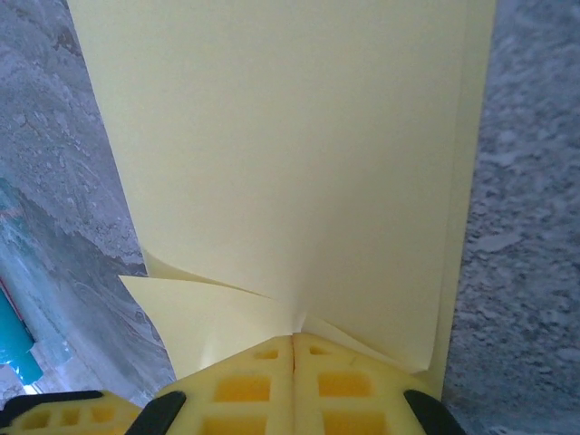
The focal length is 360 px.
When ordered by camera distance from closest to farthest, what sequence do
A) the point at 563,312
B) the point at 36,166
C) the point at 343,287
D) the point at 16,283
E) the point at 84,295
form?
the point at 563,312 < the point at 343,287 < the point at 36,166 < the point at 84,295 < the point at 16,283

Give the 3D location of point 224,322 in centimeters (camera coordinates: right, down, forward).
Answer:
(-2.1, 3.3, 11.3)

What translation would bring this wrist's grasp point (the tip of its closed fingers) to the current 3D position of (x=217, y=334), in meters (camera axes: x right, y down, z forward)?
(-0.026, 0.004, 0.025)

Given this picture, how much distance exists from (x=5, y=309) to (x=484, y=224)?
17.11 inches

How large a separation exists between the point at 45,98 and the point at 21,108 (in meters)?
0.029

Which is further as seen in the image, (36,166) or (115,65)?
(36,166)

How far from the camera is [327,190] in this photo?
7.0 cm

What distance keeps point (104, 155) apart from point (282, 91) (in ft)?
0.267

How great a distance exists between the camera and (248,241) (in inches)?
3.58

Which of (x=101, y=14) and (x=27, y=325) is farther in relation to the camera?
(x=27, y=325)

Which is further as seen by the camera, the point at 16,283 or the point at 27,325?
the point at 27,325

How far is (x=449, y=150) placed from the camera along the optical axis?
0.053m

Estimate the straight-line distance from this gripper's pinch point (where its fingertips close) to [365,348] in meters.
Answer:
0.022

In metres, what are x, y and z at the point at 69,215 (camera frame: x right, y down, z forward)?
(-0.103, -0.001, 0.163)

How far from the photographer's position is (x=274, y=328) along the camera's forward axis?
9.8 centimetres

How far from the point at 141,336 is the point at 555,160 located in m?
0.171

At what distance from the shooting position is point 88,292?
0.621ft

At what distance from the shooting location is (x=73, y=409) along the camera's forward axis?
16.3 cm

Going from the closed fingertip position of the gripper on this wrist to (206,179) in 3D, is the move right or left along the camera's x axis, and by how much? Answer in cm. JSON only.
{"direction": "left", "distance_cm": 2.3}

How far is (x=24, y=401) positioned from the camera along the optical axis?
0.162 metres

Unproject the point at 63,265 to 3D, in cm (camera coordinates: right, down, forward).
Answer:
(-12.9, 2.7, 19.9)

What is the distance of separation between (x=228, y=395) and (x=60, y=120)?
0.393ft

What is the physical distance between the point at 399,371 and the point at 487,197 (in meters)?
0.039

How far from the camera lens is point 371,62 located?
56 mm

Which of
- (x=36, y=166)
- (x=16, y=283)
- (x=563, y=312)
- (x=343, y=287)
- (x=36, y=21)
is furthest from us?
(x=16, y=283)

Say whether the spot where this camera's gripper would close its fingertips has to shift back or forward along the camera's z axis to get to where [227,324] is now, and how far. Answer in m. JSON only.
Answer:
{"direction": "forward", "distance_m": 0.019}

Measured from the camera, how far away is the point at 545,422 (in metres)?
0.061
